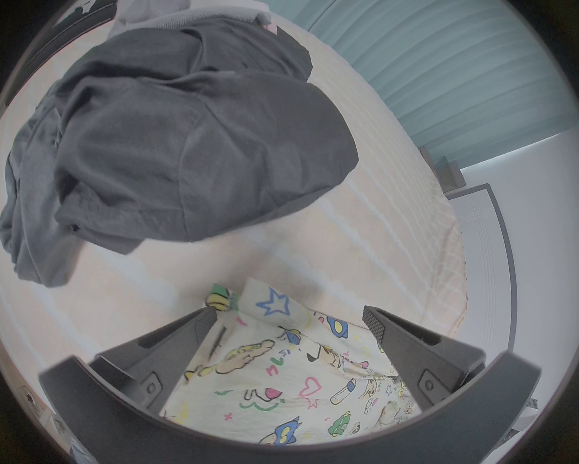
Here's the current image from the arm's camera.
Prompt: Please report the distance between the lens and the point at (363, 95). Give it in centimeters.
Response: 44.3

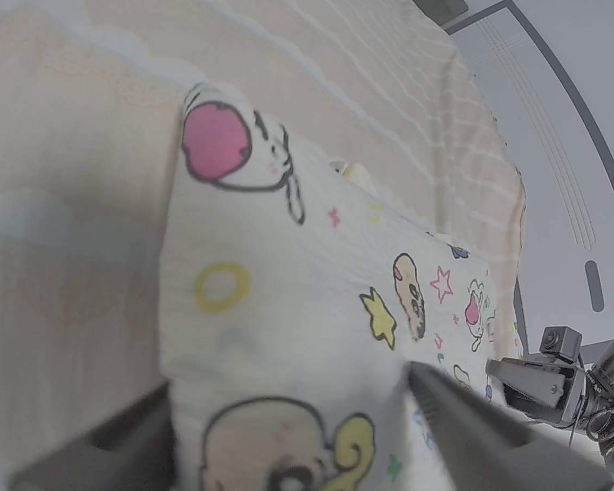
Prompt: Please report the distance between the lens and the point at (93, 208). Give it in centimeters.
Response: 7.4

